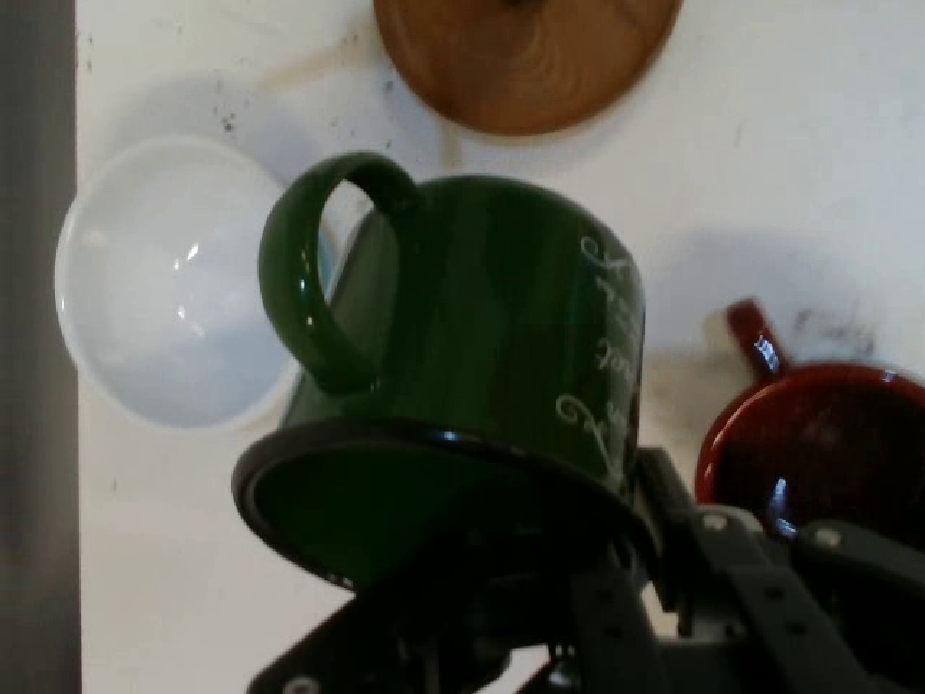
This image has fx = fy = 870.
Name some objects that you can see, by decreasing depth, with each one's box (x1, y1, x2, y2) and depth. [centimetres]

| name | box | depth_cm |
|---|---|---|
| white bowl | [55, 137, 298, 429] | 48.3 |
| round wooden lid | [374, 0, 682, 134] | 41.9 |
| dark red mug | [695, 299, 925, 549] | 38.2 |

